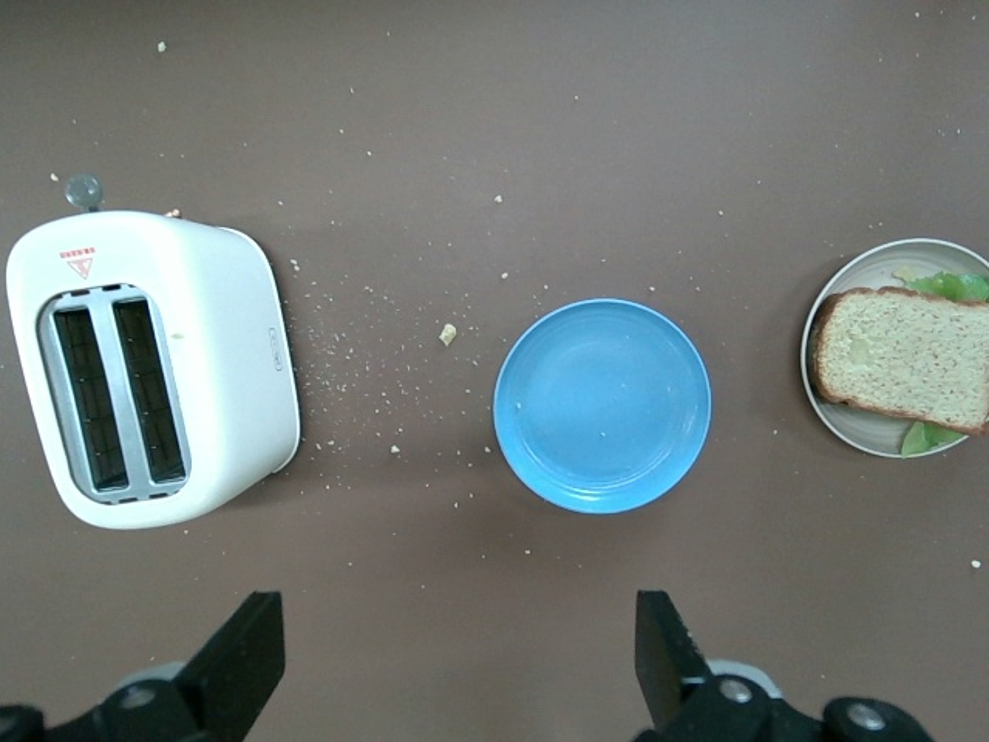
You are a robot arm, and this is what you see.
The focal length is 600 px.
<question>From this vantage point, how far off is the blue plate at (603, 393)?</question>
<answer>~56 centimeters</answer>
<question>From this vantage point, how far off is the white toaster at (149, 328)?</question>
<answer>~43 centimeters</answer>
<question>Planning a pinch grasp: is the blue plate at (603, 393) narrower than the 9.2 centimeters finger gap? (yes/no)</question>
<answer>No</answer>
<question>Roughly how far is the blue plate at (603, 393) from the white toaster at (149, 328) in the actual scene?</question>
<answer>~38 centimeters</answer>
